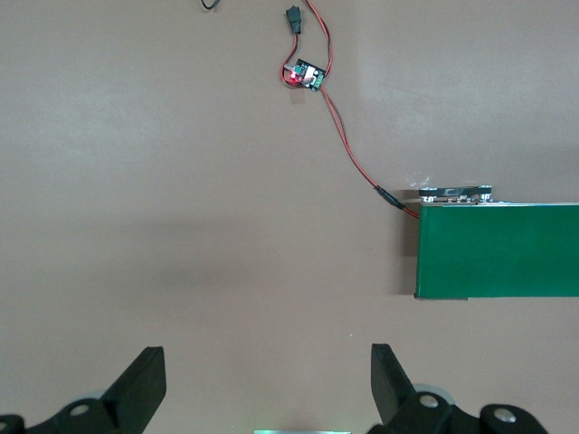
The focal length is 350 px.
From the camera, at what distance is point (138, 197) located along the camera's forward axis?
0.615 m

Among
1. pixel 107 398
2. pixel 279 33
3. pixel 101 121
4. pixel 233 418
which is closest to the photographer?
pixel 107 398

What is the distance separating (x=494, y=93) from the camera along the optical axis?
56.2cm

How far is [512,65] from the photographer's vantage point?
55.3 centimetres

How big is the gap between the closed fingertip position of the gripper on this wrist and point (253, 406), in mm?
608

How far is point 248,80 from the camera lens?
0.572m

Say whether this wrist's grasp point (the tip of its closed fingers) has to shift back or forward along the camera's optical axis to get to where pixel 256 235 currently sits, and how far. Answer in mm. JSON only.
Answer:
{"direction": "forward", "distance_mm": 457}

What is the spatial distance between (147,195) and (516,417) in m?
0.617

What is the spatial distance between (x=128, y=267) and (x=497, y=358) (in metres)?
0.704

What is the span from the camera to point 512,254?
21.24 inches

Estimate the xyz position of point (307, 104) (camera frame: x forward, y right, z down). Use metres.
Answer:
(0.576, 0.024, -0.192)

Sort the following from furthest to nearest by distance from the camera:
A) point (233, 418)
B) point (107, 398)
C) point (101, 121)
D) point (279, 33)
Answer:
point (233, 418)
point (101, 121)
point (279, 33)
point (107, 398)

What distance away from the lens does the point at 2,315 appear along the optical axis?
2.188ft

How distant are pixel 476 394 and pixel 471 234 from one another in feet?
1.130

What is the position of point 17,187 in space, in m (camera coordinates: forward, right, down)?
(0.618, -0.489, -0.059)

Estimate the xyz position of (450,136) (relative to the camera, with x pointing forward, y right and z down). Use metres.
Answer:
(0.577, 0.261, -0.141)

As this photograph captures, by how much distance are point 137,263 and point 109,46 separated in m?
0.371

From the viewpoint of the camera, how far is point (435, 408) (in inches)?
3.97

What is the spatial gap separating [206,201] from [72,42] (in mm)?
336

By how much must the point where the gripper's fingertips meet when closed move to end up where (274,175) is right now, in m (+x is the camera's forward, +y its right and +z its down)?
(0.436, -0.020, -0.139)

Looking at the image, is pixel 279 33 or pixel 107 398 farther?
pixel 279 33

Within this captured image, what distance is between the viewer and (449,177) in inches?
23.22

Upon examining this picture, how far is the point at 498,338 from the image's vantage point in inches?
25.23

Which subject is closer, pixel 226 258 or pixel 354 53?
pixel 354 53

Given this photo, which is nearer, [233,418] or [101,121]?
[101,121]

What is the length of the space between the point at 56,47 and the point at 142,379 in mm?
653

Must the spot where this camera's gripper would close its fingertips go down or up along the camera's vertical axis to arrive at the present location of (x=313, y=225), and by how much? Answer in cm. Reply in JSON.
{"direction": "up", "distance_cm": 5.4}
